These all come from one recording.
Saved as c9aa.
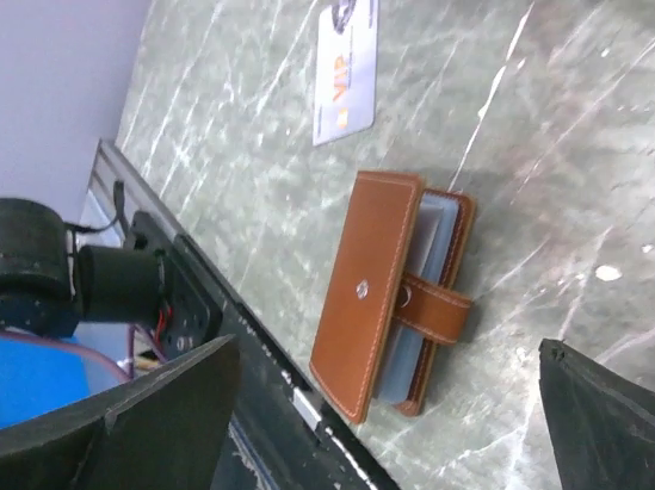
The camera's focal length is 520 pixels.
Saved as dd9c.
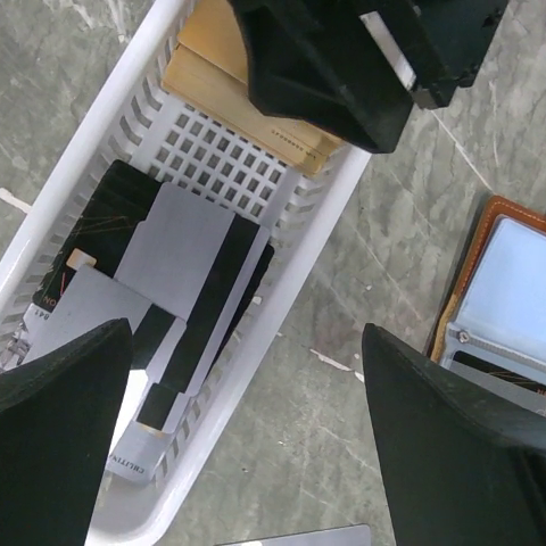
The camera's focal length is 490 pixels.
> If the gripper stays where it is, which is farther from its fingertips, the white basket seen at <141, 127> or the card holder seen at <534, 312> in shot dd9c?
the card holder
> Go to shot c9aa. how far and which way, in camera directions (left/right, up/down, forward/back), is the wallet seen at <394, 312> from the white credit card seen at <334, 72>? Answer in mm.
right: 37 millimeters, down: 138 millimeters and back: 89 millimeters
